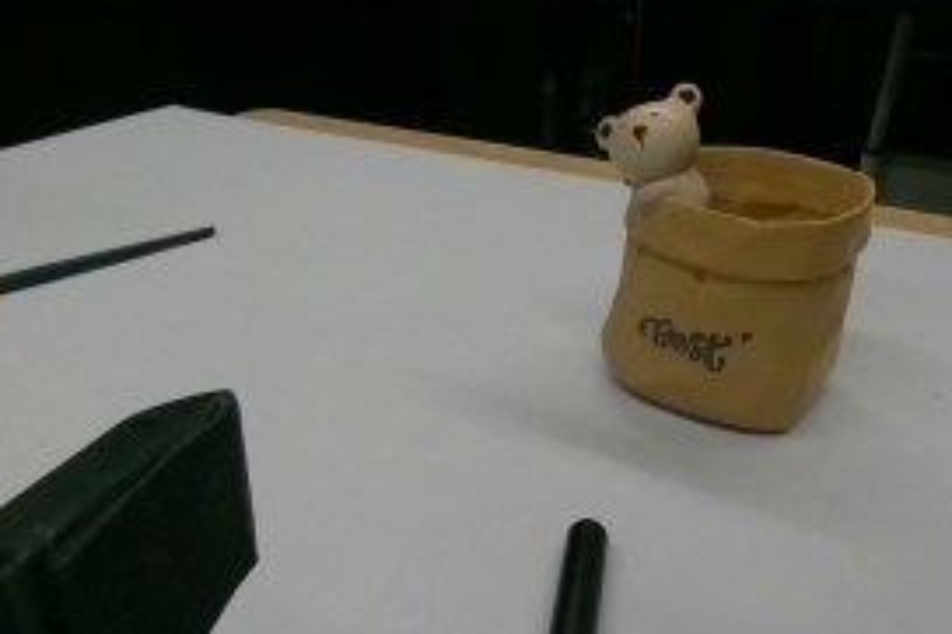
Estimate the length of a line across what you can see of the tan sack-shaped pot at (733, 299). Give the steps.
Real span: about 9.9 cm
Edge pixels: (671, 409), (742, 148)
Span in pixels = sqrt((742 - 671)^2 + (409 - 148)^2) = 270 px
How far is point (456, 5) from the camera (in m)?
1.44
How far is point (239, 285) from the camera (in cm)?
36.7
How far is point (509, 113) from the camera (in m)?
1.63
